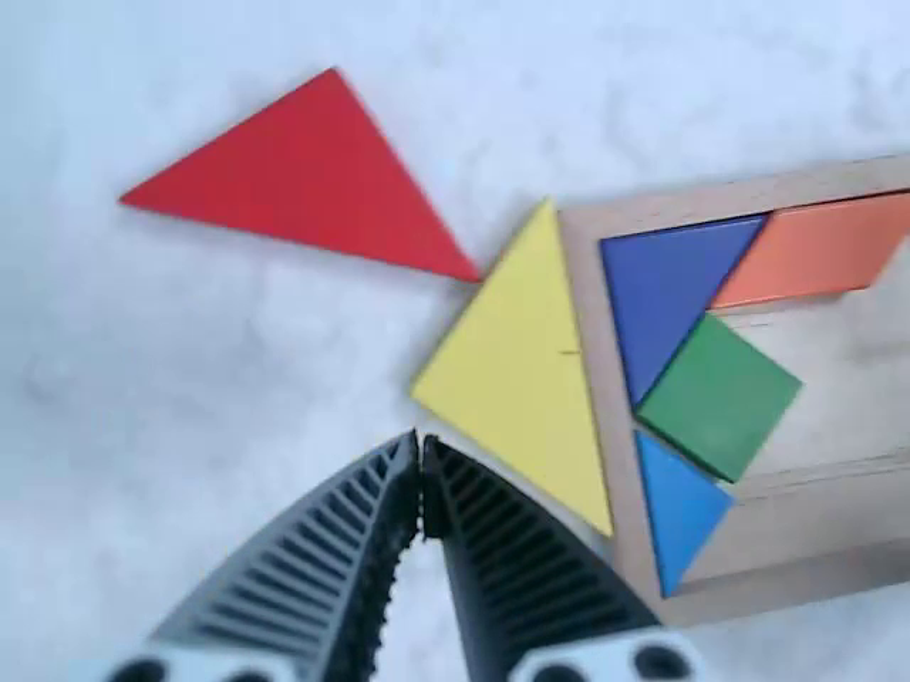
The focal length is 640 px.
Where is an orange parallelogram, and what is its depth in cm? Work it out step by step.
Position in the image: (825, 247)
Endpoints: (804, 206), (817, 295)
Apparent size = √((817 - 804)² + (295 - 206)²) = 90 px
Actual size ≈ 2.6 cm
Depth = focal length × actual size / apparent size = 640 × 2.6 / 90 = 18.5 cm
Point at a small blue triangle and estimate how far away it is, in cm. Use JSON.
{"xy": [681, 498], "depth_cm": 18.0}
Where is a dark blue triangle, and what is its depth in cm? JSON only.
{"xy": [670, 299], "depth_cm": 18.0}
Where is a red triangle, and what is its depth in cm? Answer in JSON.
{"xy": [299, 178], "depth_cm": 16.8}
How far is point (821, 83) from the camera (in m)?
0.191
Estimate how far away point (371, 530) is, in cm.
9.8
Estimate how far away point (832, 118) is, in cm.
19.2
